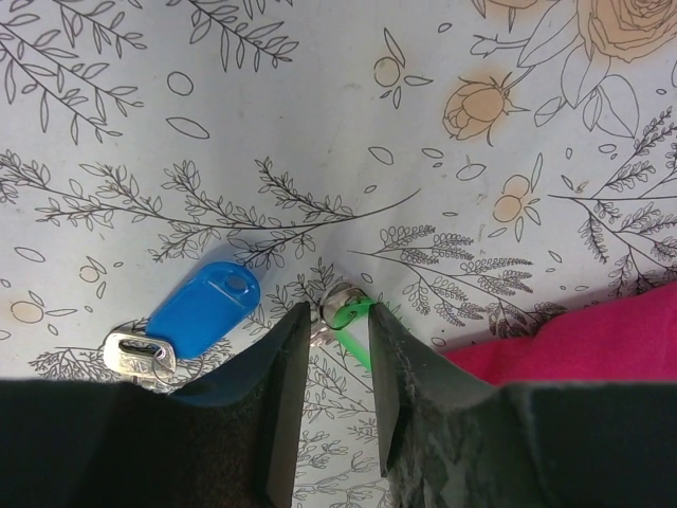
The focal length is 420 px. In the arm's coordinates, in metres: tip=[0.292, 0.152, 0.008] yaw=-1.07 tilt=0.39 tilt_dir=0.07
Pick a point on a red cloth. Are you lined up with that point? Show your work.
Red cloth: pixel (619, 339)
Spot straight below the gripper: (339, 306)
Error right in the image ~ 0.112 m
Error up in the image ~ -0.021 m
Image right, in the arm's axes = (cos(yaw), sin(yaw)) = (cos(-1.07), sin(-1.07)) = (0.480, -0.877)
Image up, in the arm's axes = (-sin(yaw), cos(yaw)) = (0.877, 0.480)
Move = error right * image right + error up * image up = 0.112 * (0.480, -0.877) + (-0.021) * (0.877, 0.480) = (0.035, -0.108) m
Goal = tip + move = (0.292, 0.152) + (0.035, -0.108) = (0.327, 0.044) m
Distance to move = sqrt(0.035**2 + (-0.108)**2) = 0.114 m
Lined up (within 0.02 m)? 0.114 >= 0.02, so no
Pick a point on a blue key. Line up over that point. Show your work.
Blue key: pixel (207, 307)
Spot straight below the gripper: (339, 306)
Error right in the image ~ -0.045 m
Error up in the image ~ 0.009 m
Image right, in the arm's axes = (cos(yaw), sin(yaw)) = (cos(-1.07), sin(-1.07)) = (0.480, -0.877)
Image up, in the arm's axes = (-sin(yaw), cos(yaw)) = (0.877, 0.480)
Move = error right * image right + error up * image up = -0.045 * (0.480, -0.877) + 0.009 * (0.877, 0.480) = (-0.014, 0.044) m
Goal = tip + move = (0.292, 0.152) + (-0.014, 0.044) = (0.278, 0.196) m
Distance to move = sqrt((-0.014)**2 + 0.044**2) = 0.046 m
Lined up already (within 0.02 m)? 0.046 >= 0.02, so no
